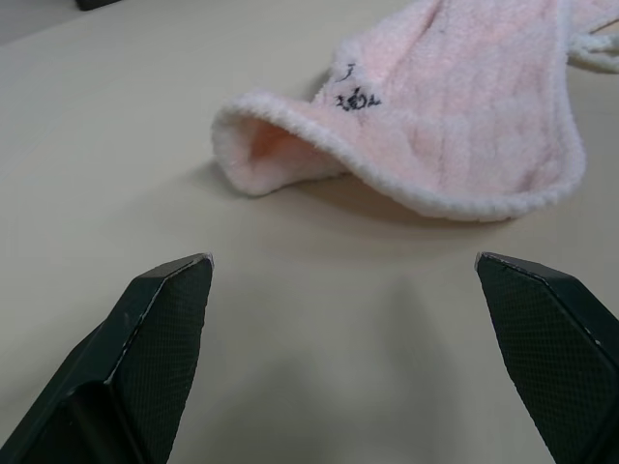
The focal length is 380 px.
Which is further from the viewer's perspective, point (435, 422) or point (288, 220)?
point (288, 220)

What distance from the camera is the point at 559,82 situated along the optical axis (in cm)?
18.1

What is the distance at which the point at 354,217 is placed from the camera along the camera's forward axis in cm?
15.4

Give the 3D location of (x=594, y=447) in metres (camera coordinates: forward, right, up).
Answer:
(0.060, 0.046, -0.034)

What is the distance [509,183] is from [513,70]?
0.248ft

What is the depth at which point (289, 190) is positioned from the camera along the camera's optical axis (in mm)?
168

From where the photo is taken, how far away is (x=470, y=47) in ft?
0.672

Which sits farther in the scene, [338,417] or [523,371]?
[338,417]

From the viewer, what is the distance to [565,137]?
0.537 ft

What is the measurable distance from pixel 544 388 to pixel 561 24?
217mm

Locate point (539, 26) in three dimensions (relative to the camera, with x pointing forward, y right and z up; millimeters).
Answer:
(208, 127, 115)

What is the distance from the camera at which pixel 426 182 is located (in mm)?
154

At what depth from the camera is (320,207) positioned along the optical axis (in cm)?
16.0

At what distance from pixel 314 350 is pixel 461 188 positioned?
0.089 metres

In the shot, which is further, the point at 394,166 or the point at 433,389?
the point at 394,166

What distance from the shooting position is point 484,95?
185 mm

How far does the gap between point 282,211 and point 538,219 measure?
0.326ft

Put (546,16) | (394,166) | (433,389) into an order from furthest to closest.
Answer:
(546,16) → (394,166) → (433,389)

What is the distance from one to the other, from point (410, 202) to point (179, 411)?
0.100m

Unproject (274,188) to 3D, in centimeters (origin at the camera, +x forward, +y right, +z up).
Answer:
(16.8, -1.5, 2.0)

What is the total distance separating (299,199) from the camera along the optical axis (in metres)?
0.164

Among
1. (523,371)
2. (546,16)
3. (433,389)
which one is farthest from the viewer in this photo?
(546,16)

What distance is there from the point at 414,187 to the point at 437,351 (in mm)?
57
